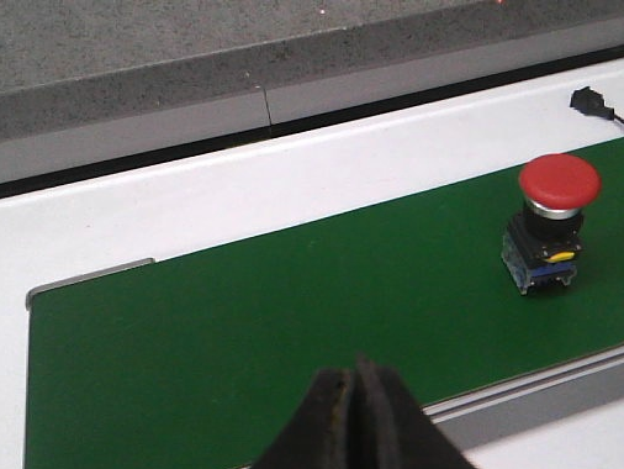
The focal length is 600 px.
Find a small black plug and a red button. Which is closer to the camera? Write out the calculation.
Small black plug: at (587, 99), depth ~ 55.0 cm
Red button: at (560, 182), depth ~ 29.1 cm
Depths: 29.1 < 55.0
Closer to the camera: red button
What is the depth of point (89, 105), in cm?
49.0
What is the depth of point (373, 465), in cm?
9.6
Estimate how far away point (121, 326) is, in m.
0.35
